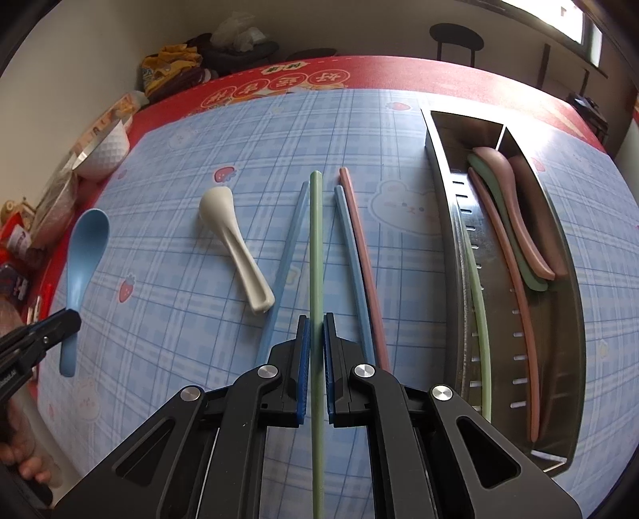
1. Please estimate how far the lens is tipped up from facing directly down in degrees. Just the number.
29
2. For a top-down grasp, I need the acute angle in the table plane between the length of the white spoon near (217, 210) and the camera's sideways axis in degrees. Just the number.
63
